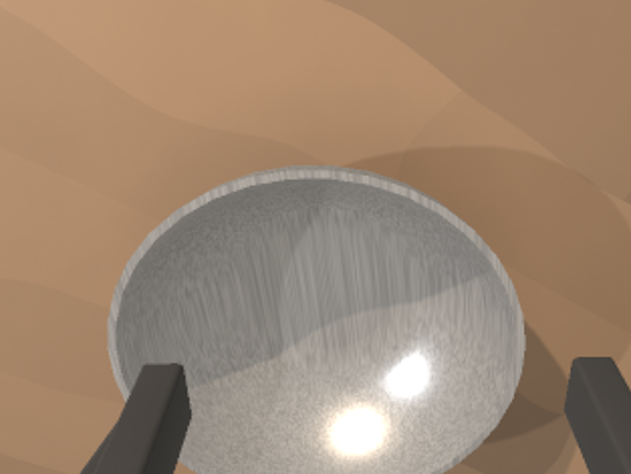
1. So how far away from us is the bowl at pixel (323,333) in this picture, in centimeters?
It's 29.0 centimeters away.
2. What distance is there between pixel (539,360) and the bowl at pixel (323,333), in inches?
They're about 4.1 inches apart.
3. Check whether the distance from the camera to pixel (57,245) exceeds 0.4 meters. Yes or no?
No.
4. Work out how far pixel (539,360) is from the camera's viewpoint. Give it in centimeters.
Estimated at 29.6 centimeters.
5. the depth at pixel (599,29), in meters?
About 0.223 meters.
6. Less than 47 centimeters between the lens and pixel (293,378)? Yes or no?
Yes.
